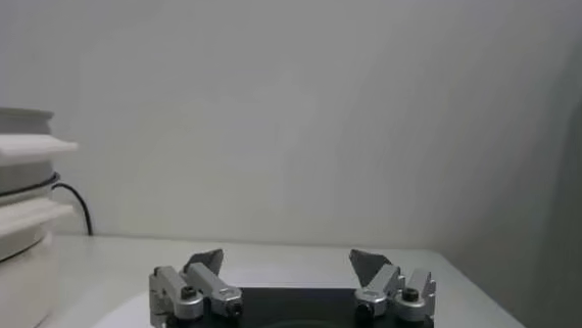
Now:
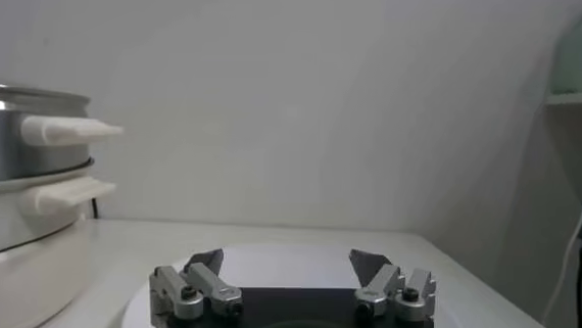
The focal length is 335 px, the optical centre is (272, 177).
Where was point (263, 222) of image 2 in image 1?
[262, 238]
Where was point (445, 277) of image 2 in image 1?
[461, 307]
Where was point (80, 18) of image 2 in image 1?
[68, 30]
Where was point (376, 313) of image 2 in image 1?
on the gripper
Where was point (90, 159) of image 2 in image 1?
[54, 177]
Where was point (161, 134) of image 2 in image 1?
[152, 146]
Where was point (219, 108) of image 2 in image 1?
[211, 118]
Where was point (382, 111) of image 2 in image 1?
[389, 116]
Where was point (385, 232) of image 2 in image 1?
[397, 249]
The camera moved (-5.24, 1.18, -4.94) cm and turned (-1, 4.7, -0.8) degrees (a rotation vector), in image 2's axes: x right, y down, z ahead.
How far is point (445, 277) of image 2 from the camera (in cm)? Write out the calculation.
Match in image 1: (461, 307)
Lens distortion: small
Corrected for the turn = (461, 307) rotated by (1, -4.7, 0.8) degrees = (424, 297)
Shift in x = 424 - 445 = -21 px
Pixels from centre = 424 - 272 = 152 px
Depth = (focal length · move right - pixels from centre · move ahead) / shift = (335 · (-5.24) - 152 · (-4.94)) / (-21) = (-1755.4 - (-750.88)) / (-21) = -1004.52 / (-21) = 47.8 cm
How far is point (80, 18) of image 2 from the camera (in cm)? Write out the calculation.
Match in image 1: (68, 30)
Lens distortion: small
Corrected for the turn = (68, 30) rotated by (1, -4.7, 0.8) degrees = (29, 11)
Shift in x = 29 - 80 = -51 px
Pixels from centre = 29 - 272 = -243 px
Depth = (focal length · move right - pixels from centre · move ahead) / shift = (335 · (-5.24) - (-243) · (-4.94)) / (-51) = (-1755.4 - 1200.42) / (-51) = -2955.82 / (-51) = 58.0 cm
